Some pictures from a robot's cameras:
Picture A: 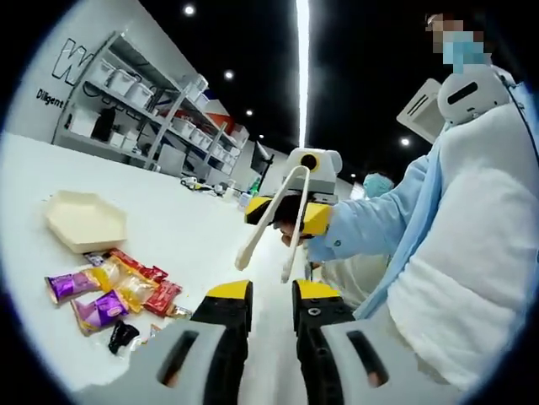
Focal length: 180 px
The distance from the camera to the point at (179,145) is 11ft.
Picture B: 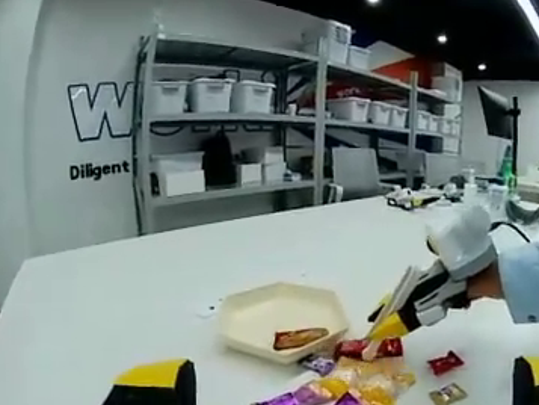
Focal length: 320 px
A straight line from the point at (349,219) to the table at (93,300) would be 3ft long.
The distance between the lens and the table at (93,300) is 2ft.
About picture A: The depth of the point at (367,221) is 1ft.
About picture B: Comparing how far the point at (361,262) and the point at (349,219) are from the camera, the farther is the point at (349,219).
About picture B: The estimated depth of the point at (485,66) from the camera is 16ft.
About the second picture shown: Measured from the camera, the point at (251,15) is 10ft away.
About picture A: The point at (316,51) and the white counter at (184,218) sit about 8ft from each other.
